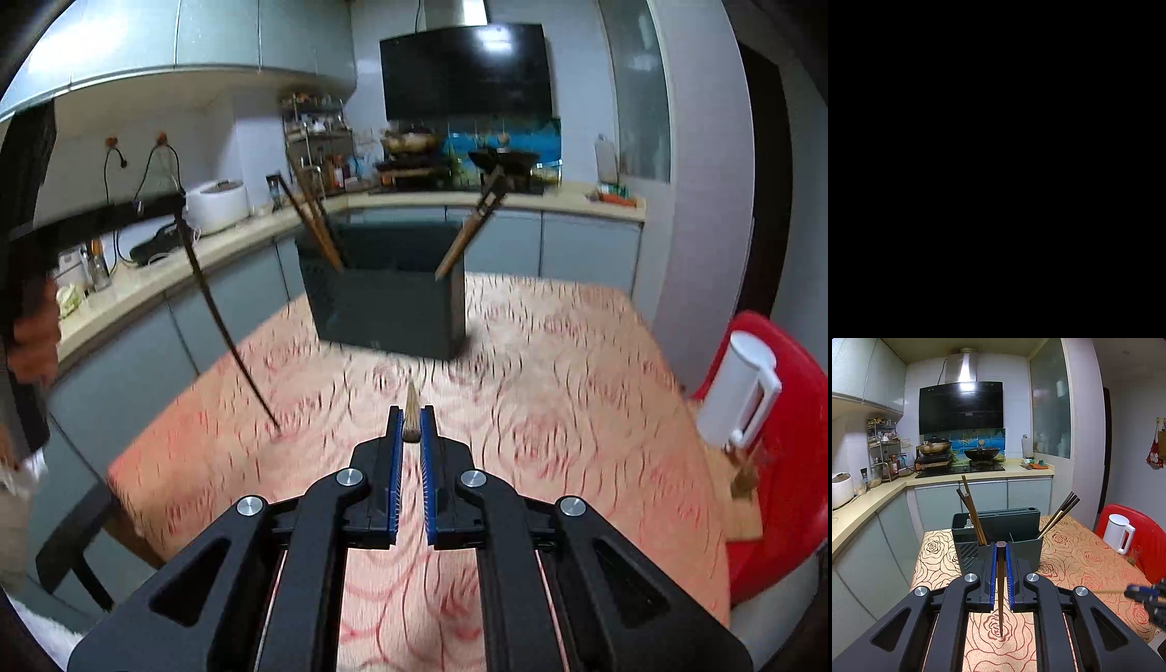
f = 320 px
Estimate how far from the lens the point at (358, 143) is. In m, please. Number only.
1.609
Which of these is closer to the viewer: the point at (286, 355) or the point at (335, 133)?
point at (286, 355)
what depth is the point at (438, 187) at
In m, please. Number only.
1.277
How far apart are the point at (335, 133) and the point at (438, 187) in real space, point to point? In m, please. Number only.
0.701
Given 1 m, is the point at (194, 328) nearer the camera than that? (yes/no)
yes
